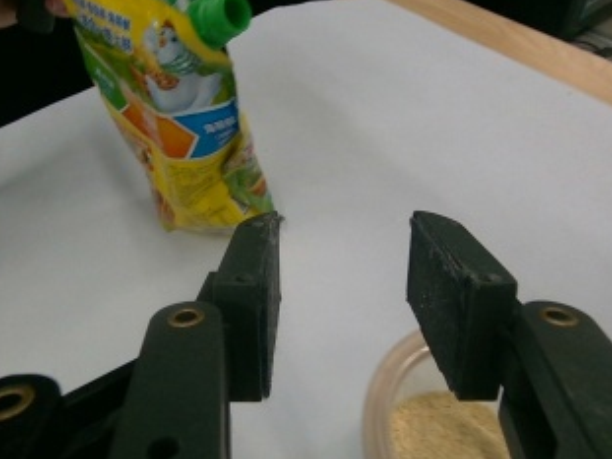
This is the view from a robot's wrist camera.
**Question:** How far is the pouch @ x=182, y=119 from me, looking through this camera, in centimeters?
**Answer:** ~22.6 centimeters

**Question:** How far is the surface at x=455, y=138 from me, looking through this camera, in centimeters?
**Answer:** ~36.0 centimeters

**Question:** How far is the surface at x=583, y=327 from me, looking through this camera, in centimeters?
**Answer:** ~6.7 centimeters

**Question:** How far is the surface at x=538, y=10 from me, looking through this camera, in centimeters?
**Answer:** ~134.4 centimeters

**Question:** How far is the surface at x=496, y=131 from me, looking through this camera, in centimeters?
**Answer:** ~35.8 centimeters

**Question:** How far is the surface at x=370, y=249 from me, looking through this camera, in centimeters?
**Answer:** ~30.4 centimeters

